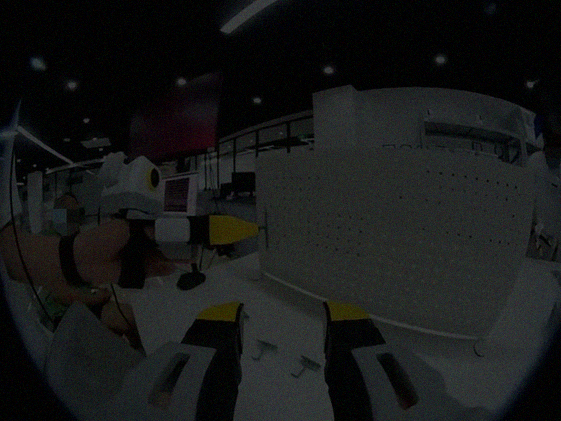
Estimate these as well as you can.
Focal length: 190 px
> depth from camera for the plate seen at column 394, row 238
Approx. 306 mm
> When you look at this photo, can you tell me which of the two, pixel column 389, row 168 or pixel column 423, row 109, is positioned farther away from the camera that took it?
Pixel column 423, row 109
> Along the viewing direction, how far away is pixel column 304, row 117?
Approx. 3582 mm
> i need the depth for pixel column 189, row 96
Approx. 568 mm
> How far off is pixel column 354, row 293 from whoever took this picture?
Approx. 381 mm
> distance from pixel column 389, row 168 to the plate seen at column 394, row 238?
Approx. 131 mm
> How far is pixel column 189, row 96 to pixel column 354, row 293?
Approx. 882 mm
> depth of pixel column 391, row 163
Approx. 288 mm
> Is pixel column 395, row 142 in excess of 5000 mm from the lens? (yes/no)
No
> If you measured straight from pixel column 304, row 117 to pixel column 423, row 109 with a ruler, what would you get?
Approx. 2496 mm
